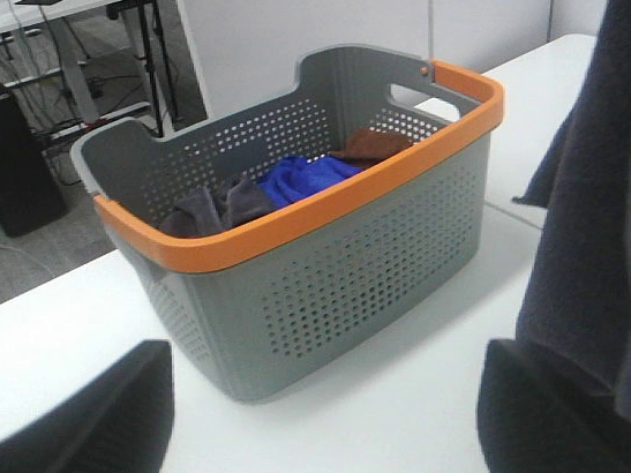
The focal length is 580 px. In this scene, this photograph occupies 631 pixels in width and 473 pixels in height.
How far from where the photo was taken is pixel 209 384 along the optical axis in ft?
1.62

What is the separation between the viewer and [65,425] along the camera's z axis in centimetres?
8.4

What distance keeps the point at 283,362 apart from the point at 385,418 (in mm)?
91

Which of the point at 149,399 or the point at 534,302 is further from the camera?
the point at 534,302

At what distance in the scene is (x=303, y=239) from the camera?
0.40m

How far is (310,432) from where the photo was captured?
451 mm

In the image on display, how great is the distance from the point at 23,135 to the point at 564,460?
80.20 inches

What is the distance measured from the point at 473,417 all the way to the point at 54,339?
38.2cm

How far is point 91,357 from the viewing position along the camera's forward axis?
52.9 cm

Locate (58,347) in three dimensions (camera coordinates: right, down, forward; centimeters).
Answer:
(-23.7, 10.3, 54.2)

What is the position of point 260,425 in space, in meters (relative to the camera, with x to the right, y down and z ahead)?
(-0.044, 0.149, 0.460)

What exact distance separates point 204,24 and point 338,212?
1.187 ft

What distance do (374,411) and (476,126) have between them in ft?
0.79

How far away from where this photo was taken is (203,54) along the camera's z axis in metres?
0.67

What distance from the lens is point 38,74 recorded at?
2715mm

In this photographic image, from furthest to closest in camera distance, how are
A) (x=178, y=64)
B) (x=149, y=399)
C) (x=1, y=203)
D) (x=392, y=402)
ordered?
1. (x=178, y=64)
2. (x=1, y=203)
3. (x=392, y=402)
4. (x=149, y=399)

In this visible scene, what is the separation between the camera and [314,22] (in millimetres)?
740

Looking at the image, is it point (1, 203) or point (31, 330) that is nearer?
point (31, 330)

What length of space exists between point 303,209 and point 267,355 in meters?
0.13

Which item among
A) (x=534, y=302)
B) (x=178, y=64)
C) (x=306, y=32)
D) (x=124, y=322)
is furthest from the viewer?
(x=178, y=64)

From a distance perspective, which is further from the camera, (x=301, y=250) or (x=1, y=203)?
(x=1, y=203)

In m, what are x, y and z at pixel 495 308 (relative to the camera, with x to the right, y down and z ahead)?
(0.164, 0.066, 0.524)

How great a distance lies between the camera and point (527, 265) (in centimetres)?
55.9
